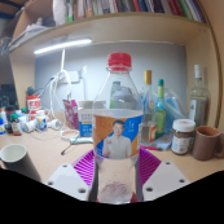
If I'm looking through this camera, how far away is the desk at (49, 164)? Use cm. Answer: Depth: 28.5 cm.
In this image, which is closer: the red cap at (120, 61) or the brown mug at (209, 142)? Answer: The red cap.
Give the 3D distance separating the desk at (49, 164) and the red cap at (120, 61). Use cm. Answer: I get 35.2 cm.
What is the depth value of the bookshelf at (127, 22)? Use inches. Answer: About 12.1 in.
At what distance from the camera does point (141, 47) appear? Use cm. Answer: It's about 60.1 cm away.
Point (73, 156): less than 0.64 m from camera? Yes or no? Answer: yes
